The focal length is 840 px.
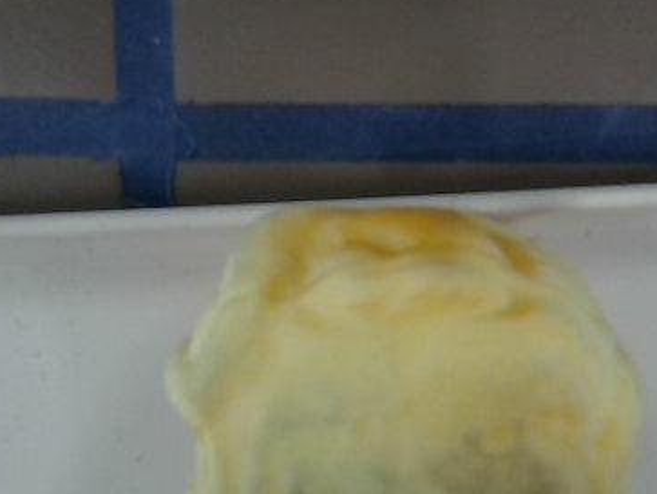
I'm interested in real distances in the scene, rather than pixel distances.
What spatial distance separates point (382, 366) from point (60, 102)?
75 millimetres

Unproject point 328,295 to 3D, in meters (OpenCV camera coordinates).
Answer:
(0.000, 0.007, 0.118)

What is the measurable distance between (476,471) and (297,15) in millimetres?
81

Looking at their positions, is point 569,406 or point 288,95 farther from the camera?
point 288,95

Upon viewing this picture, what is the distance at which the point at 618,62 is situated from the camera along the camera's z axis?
0.15 meters

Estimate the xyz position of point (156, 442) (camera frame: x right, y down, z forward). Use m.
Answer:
(-0.032, 0.036, 0.155)

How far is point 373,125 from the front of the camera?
14.8cm

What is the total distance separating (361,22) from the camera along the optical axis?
0.14m

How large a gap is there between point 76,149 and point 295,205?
39 millimetres

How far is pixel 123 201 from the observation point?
150 mm

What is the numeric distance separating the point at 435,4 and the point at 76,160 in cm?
6.7

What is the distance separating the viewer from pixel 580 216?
5.85 inches

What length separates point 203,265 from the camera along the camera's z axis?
0.492 feet

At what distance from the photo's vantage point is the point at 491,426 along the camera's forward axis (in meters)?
0.12

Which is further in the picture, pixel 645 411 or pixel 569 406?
pixel 645 411

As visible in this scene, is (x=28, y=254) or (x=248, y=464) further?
(x=28, y=254)

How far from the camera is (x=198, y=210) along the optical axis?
0.15m

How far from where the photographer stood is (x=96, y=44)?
0.15 meters

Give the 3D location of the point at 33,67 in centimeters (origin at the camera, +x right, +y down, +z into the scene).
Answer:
(-5.0, -3.0, 14.6)

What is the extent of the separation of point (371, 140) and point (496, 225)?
0.087ft

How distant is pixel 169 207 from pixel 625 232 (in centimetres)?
8.1
